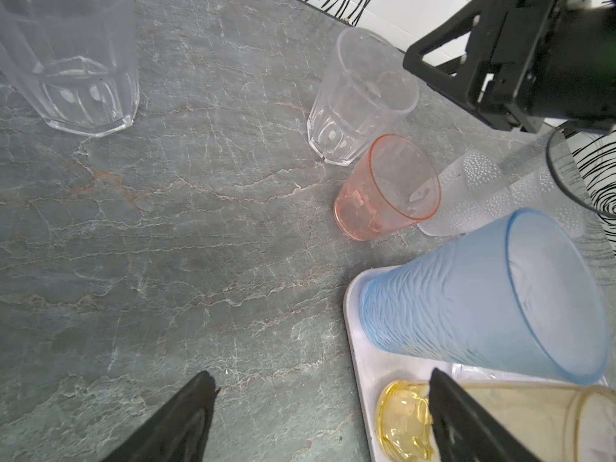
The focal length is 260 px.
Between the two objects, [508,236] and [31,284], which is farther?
[31,284]

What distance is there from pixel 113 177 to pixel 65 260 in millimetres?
61

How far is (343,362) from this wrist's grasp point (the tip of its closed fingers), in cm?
13.8

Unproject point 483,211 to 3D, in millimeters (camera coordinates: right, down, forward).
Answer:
(165, -17, 233)

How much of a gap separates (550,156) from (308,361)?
645mm

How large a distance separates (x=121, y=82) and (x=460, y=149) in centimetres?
42.3

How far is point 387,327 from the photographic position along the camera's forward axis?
0.20m

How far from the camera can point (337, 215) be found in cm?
25.4

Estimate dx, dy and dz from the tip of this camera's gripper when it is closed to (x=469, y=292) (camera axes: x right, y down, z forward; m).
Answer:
(0.079, -0.023, 0.035)

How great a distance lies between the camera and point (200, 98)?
24.8 centimetres

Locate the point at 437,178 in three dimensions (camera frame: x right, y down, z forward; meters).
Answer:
(0.113, -0.043, 0.220)

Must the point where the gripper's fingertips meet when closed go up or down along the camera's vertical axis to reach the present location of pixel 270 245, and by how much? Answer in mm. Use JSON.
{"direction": "up", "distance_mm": 40}

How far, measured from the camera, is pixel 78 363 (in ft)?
0.52

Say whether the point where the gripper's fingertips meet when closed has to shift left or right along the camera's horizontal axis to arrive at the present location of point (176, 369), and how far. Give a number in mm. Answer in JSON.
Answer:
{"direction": "left", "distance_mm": 91}

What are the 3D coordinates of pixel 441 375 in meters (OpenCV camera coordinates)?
(0.045, 0.046, 0.084)

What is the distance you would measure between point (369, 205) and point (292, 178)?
0.09 m

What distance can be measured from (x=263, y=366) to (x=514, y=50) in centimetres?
25.4

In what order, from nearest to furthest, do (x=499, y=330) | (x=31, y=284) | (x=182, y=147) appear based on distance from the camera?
(x=499, y=330), (x=31, y=284), (x=182, y=147)

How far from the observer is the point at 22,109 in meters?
0.19

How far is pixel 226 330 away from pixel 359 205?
137 millimetres

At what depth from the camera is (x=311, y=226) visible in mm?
249

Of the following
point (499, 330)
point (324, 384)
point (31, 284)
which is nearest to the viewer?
point (499, 330)

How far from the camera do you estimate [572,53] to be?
14.3cm

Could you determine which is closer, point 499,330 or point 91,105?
point 499,330

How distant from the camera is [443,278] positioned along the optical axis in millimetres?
147

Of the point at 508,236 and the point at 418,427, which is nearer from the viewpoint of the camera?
the point at 508,236

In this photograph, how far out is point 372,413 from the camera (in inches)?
8.17
